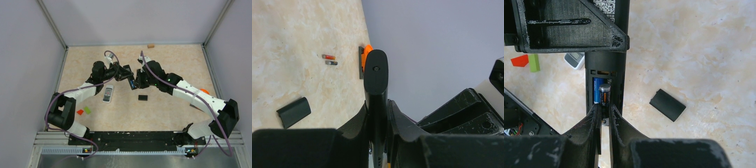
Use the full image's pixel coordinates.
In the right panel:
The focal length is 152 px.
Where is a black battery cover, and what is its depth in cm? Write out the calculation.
Position in the image: (667, 105)
Endpoints: (654, 95), (680, 114)
Apparent size = √((680 − 654)² + (114 − 95)²) = 32 px
Physical size ≈ 6.2 cm
Depth = focal length × physical size / apparent size = 152 × 6.2 / 32 = 29.4 cm
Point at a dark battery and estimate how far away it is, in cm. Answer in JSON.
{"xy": [604, 94], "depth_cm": 13.7}
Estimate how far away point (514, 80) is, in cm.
48.1
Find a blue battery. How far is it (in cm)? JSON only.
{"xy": [596, 92], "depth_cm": 14.7}
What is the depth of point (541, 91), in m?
0.44
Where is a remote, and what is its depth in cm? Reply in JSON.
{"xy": [605, 64], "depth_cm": 13.8}
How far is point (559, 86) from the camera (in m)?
0.42
